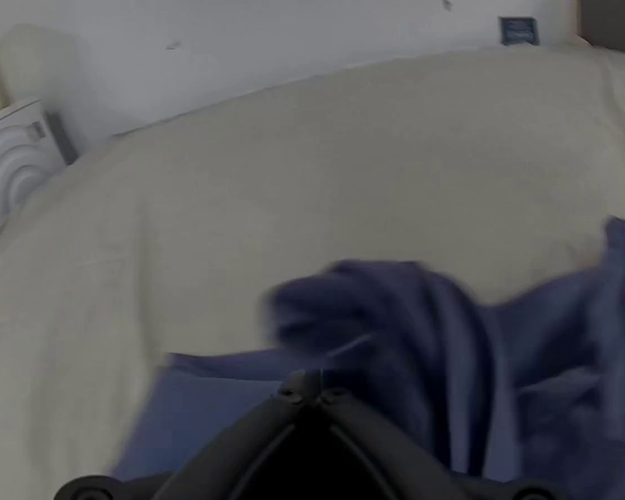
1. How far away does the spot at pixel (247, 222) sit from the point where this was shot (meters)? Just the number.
0.302
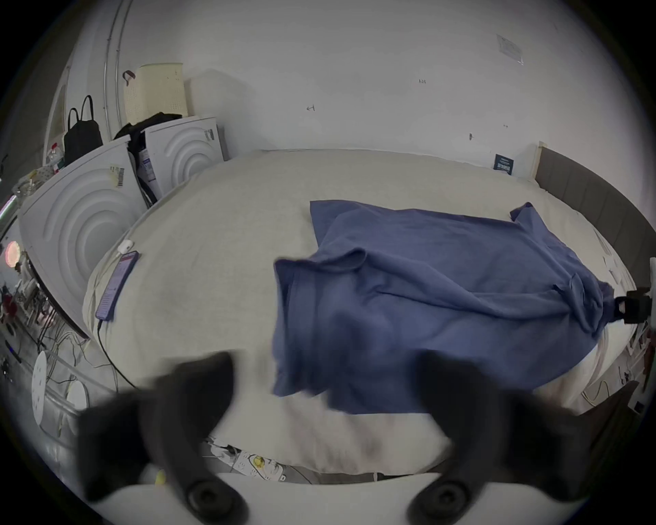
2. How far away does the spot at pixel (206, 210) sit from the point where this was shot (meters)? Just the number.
0.403
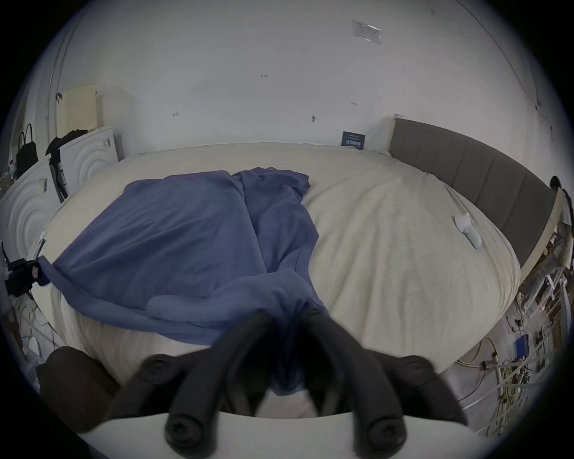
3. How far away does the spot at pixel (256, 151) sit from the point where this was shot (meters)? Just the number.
0.734
